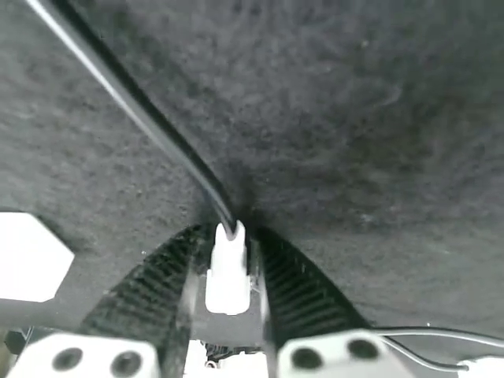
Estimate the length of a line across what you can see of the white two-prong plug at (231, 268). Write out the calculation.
Physical size ~ 1.2 cm
Endpoints: (210, 267), (246, 269)
Size in the image = sqrt((246 - 210)**2 + (269 - 267)**2) = 36 px
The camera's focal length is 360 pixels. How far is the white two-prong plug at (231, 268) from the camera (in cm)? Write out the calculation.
Depth = focal length * physical size / size in the image = 360 * 1.2 / 36 = 12.0 cm
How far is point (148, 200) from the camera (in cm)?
11.2
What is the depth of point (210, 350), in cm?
26.1
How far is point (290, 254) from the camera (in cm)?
11.1
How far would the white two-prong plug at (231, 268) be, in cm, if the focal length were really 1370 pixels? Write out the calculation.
Depth = focal length * physical size / size in the image = 1370 * 1.2 / 36 = 45.7 cm
